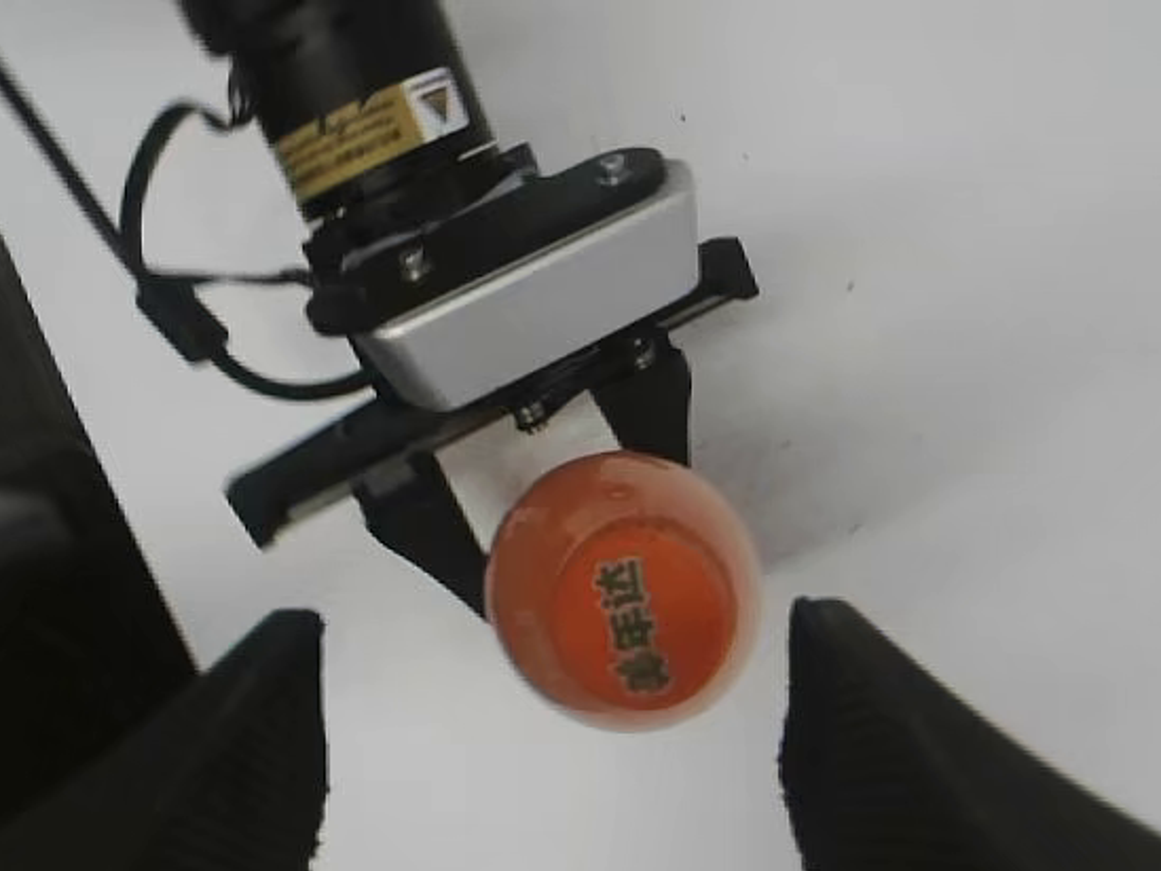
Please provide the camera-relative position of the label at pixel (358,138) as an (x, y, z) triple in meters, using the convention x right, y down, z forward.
-0.052, -0.080, 0.252
